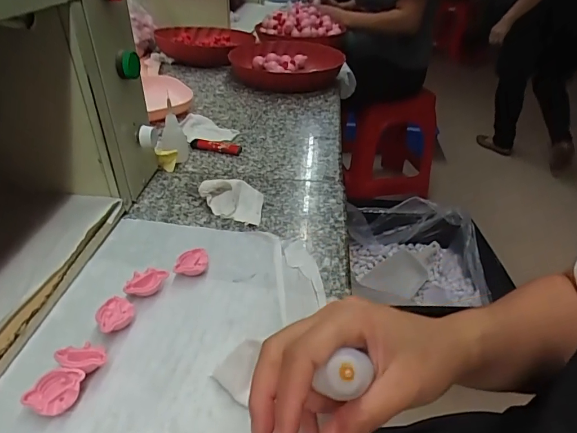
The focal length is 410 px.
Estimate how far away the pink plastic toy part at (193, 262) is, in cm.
38.5
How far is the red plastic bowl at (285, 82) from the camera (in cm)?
84.9
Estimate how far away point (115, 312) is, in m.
0.325
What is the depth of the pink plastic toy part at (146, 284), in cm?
36.2
